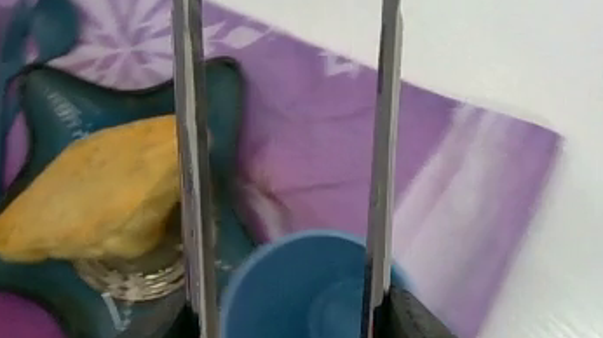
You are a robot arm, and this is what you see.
Input: Tell me whether the jaws would still fall short of the bread located at 100,201 once pushed 26cm along their axis.
Output: no
Input: Tell me whether the jaws would still fall short of the star-shaped plate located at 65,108 once pushed 30cm along their axis.
Output: no
Input: Tell me whether the jaws would still fall short of the blue cup once pushed 20cm along their axis.
Output: no
